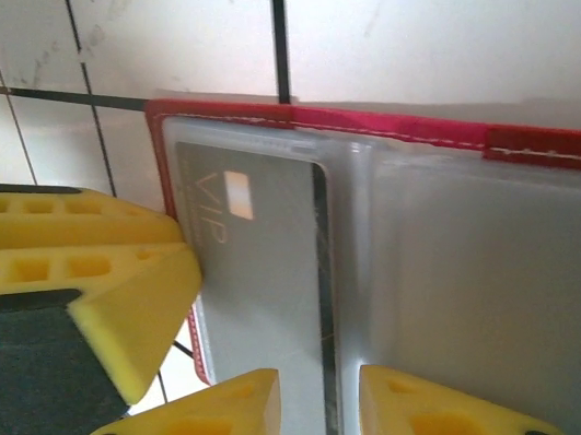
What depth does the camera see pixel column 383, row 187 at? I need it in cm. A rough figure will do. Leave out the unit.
8
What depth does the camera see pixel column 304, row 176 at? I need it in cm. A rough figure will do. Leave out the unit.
9
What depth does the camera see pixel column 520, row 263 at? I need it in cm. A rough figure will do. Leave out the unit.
7
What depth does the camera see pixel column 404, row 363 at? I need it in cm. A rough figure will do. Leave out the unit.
9
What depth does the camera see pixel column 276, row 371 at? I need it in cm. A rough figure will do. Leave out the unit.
9
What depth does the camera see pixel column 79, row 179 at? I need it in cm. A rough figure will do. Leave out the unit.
20
